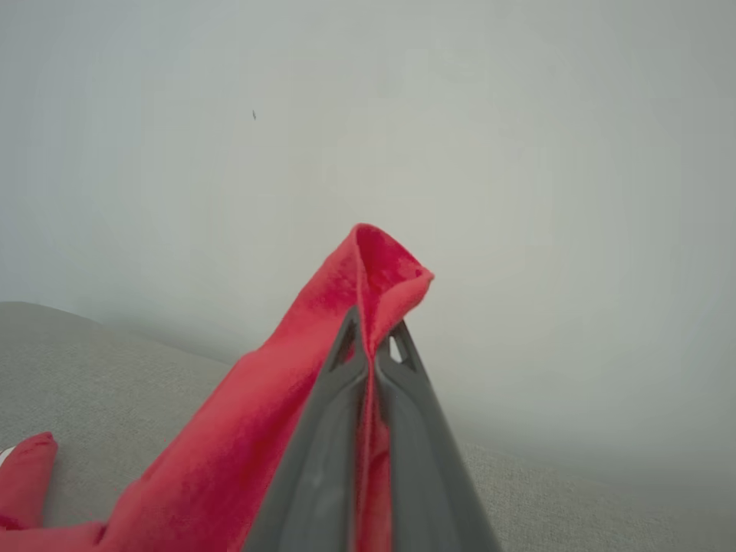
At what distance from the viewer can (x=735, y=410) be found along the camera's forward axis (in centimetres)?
33.1

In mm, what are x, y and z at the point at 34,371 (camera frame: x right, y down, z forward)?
(-367, 105, 417)

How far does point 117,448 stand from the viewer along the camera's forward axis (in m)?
0.307

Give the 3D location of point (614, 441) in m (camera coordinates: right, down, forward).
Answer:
(0.273, 0.183, 0.389)

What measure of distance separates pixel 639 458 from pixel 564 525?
0.716 feet

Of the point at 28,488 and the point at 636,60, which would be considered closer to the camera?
the point at 28,488

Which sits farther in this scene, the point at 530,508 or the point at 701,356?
the point at 701,356

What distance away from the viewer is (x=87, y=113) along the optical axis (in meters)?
0.551

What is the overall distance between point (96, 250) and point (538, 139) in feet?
2.218

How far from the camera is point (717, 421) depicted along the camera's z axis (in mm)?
340

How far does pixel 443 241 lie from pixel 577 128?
0.155 meters

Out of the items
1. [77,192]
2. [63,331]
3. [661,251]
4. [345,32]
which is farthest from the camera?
[77,192]

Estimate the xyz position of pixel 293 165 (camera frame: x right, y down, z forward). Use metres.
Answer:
(-0.084, -0.125, 0.445)

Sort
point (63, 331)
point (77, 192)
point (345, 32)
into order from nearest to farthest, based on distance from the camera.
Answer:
point (345, 32), point (63, 331), point (77, 192)

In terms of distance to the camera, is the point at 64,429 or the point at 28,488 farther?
the point at 64,429

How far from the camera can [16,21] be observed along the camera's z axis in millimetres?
548

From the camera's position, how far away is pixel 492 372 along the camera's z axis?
424 millimetres

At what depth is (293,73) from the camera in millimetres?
412

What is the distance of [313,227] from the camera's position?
18.09 inches

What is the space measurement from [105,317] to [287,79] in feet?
1.840

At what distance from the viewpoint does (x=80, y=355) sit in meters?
0.450

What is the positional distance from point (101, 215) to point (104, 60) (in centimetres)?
22.2

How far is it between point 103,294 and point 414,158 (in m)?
0.602
